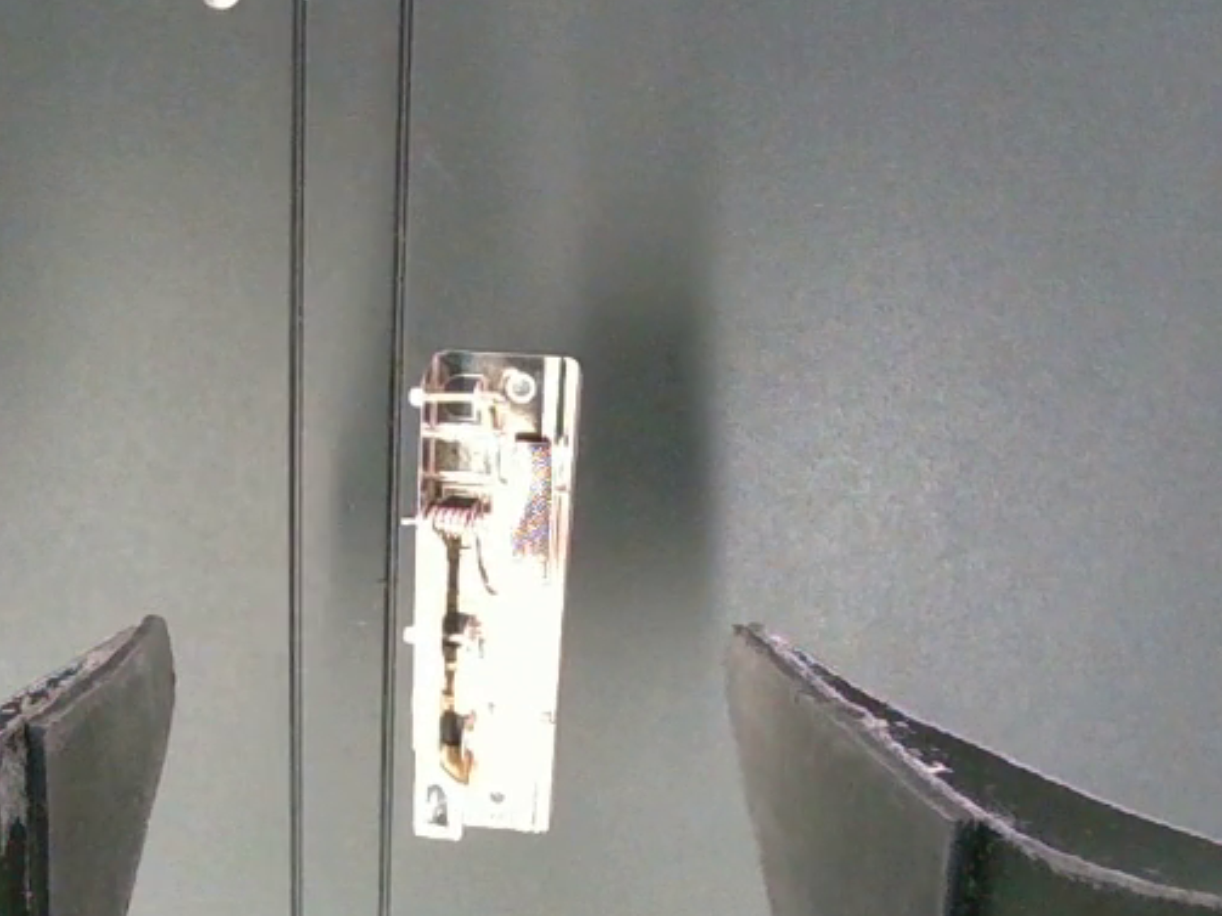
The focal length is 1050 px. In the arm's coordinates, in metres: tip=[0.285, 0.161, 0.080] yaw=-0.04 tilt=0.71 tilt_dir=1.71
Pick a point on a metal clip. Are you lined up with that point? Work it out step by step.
Metal clip: at (494, 596)
Where the gripper would land if it went straight down: (499, 544)
Gap right in the image ≈ -0.002 m
Gap up in the image ≈ -0.011 m
Image right, in the arm's axes = (cos(yaw), sin(yaw)) = (cos(-0.04), sin(-0.04)) = (0.999, -0.040)
Image up, in the arm's axes = (-sin(yaw), cos(yaw)) = (0.040, 0.999)
Move = gap right * image right + gap up * image up = -0.002 * (0.999, -0.040) + (-0.011) * (0.040, 0.999) = (-0.002, -0.011) m
Goal = tip + move = (0.285, 0.161) + (-0.002, -0.011) = (0.283, 0.150) m
Length of the move = sqrt((-0.002)^2 + (-0.011)^2) = 0.011 m
Lined up (within 0.02 m)? 0.011 < 0.02, so yes
